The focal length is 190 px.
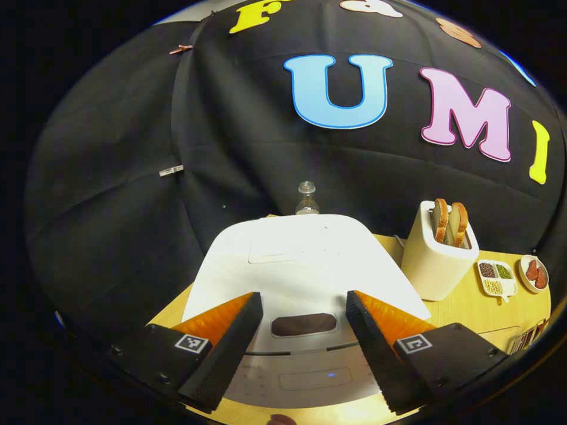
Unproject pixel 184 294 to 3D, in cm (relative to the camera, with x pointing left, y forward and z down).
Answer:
(25.1, 38.5, 22.5)

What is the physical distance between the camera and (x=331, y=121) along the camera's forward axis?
0.485 m

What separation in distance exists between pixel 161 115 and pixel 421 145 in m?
0.942

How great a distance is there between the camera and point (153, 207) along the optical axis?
64.9cm

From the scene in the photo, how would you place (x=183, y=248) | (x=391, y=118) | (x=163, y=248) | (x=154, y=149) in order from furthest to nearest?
(x=183, y=248) > (x=163, y=248) > (x=154, y=149) > (x=391, y=118)

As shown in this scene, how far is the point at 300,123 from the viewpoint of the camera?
20.51 inches

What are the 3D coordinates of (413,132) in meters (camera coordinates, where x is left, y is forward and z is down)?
(-0.360, 0.399, -0.265)

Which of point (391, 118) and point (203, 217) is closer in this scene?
point (391, 118)

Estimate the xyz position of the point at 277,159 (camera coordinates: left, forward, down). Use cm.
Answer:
(2.1, 60.6, -19.8)

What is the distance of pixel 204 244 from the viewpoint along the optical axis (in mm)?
861

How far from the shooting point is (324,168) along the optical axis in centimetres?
56.3

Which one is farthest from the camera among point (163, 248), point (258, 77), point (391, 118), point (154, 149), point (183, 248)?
point (183, 248)

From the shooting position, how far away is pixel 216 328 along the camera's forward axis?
89 millimetres

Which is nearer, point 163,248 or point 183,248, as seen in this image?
point 163,248

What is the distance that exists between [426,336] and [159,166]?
87.0 centimetres

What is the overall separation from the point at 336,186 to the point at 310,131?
0.693 ft

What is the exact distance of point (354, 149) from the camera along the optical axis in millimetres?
500

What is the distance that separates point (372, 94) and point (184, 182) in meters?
0.795

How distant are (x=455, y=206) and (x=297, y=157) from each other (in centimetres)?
47.1

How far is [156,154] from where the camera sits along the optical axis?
0.612 metres

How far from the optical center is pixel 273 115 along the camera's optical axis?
536mm

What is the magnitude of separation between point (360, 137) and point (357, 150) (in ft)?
0.151
